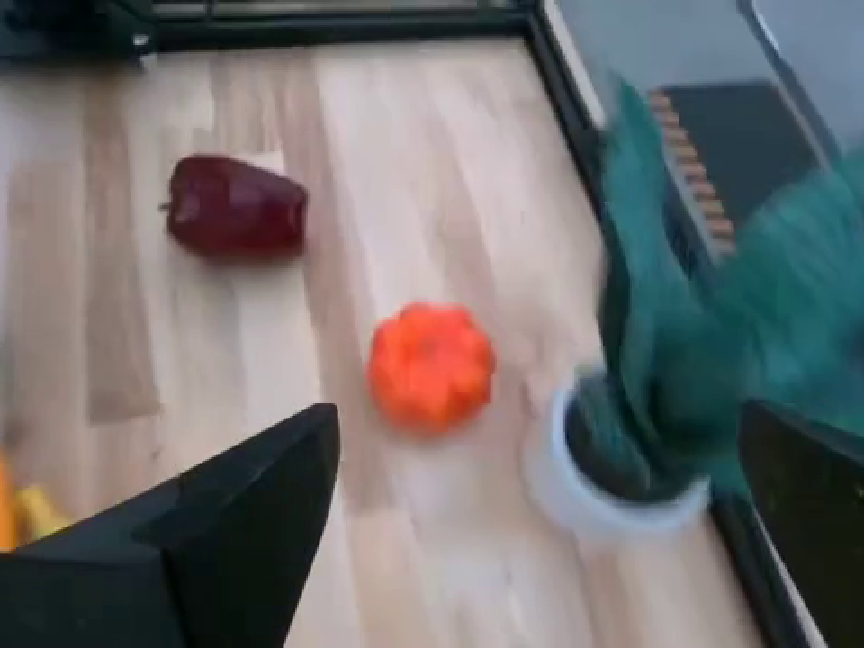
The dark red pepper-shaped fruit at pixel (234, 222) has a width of 7.8cm.
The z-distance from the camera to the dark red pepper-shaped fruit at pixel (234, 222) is 35.3cm.
